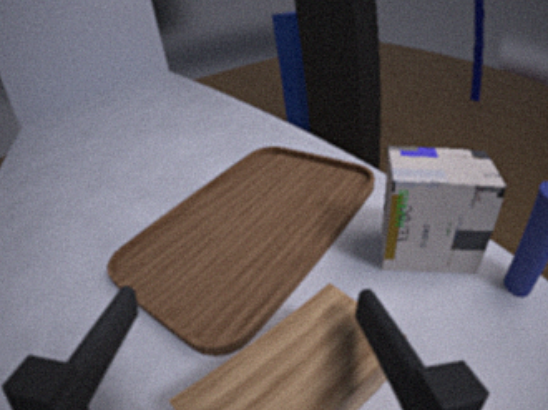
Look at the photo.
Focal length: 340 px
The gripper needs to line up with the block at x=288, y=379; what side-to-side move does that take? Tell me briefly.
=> Close to 0.020 meters right.
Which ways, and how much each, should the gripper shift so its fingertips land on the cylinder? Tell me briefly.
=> The move is 0.193 meters right, 0.027 meters up and 0.015 meters forward.
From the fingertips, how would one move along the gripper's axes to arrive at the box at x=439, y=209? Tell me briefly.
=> 0.128 meters right, 0.036 meters up and 0.055 meters forward in the gripper frame.
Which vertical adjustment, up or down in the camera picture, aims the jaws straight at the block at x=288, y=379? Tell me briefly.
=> Move down in the image.
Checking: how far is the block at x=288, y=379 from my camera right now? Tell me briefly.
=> Estimated at 0.149 meters.
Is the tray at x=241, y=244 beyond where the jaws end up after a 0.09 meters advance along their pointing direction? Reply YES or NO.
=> YES
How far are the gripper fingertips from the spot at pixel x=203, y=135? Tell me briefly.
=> 0.411 meters away.
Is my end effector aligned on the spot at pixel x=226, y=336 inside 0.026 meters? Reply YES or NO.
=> NO
